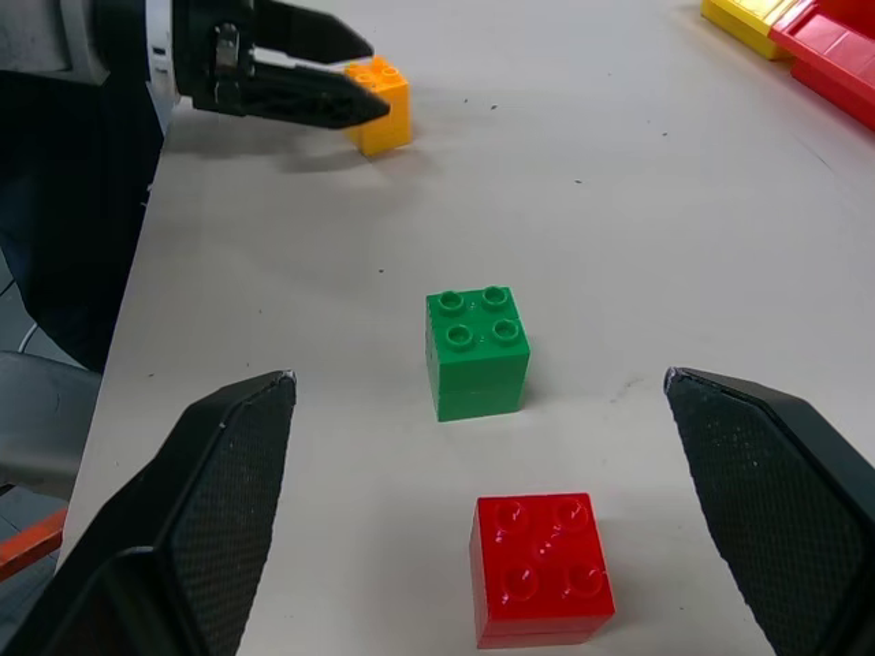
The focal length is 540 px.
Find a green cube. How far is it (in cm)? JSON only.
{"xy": [476, 350], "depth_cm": 17.6}
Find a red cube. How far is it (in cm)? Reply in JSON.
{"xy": [540, 567], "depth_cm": 13.0}
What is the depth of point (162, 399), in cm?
19.7
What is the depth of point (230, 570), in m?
0.070
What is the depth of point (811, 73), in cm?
35.9
